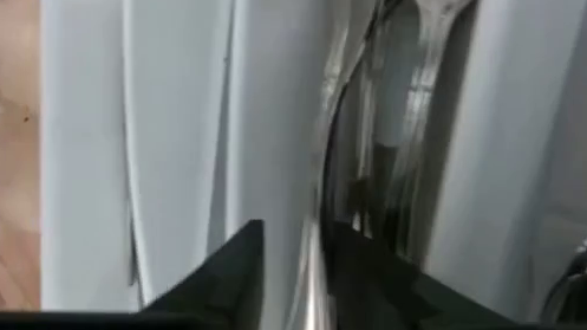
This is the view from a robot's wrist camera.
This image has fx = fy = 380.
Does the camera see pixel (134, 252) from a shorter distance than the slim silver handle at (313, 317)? no
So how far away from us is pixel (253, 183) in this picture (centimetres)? 11 cm
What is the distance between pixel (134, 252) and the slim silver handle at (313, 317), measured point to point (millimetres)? 123 mm
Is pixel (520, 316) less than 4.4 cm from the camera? no
